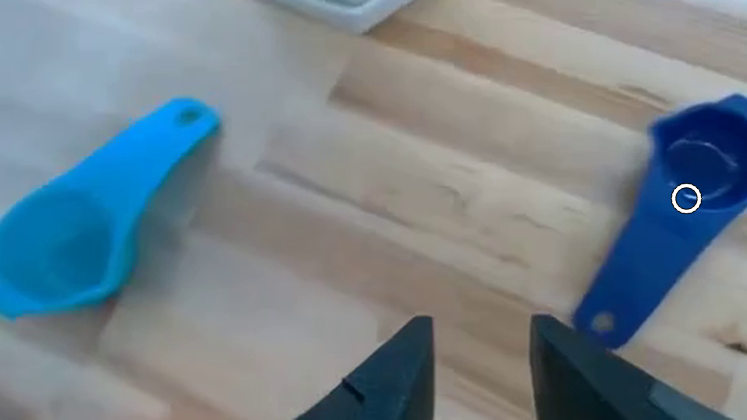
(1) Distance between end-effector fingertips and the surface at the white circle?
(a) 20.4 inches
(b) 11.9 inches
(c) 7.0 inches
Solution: (c) 7.0 inches
